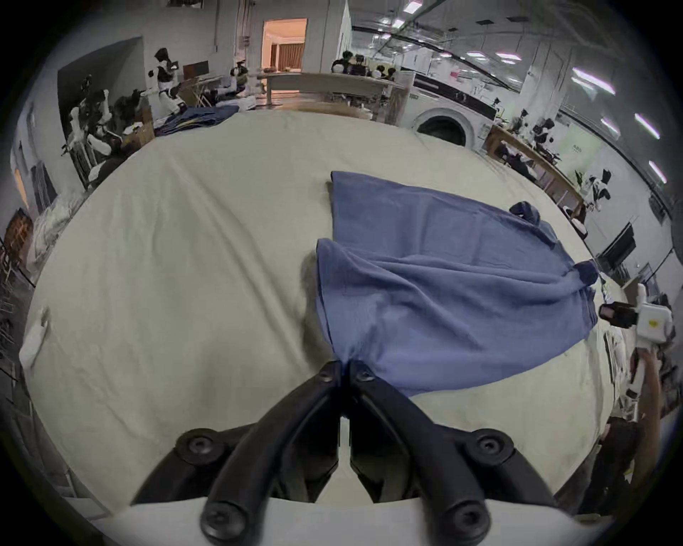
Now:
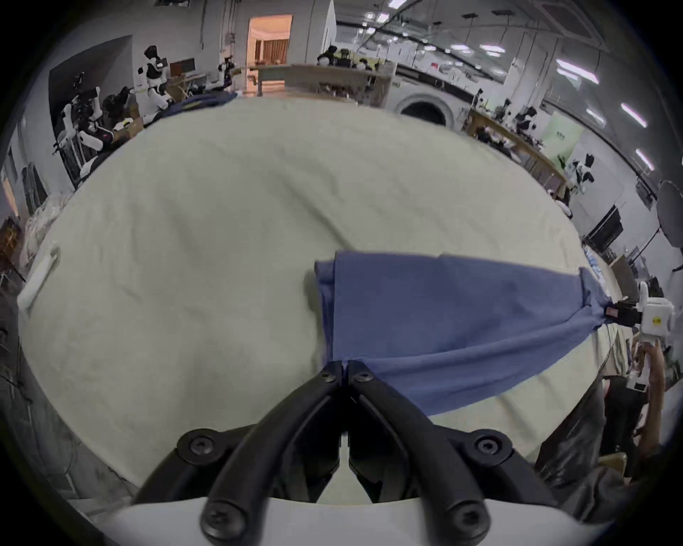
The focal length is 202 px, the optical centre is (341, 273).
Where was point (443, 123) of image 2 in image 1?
[463, 140]
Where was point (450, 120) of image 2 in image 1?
[470, 137]
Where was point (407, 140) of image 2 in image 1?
[428, 180]
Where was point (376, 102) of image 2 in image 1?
[392, 115]
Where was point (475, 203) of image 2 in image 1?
hidden
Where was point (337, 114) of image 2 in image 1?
[345, 141]
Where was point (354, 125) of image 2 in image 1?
[364, 160]
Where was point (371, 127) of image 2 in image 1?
[385, 161]
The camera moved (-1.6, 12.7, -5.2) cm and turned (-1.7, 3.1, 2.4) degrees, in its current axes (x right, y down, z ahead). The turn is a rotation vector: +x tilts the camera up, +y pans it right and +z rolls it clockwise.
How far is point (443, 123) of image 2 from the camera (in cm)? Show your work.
In image 1: (463, 140)
Lens distortion: too large to triangulate
Depth ~ 103.4 cm
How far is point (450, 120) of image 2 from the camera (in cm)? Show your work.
In image 1: (470, 137)
Lens distortion: too large to triangulate
Depth ~ 100.3 cm
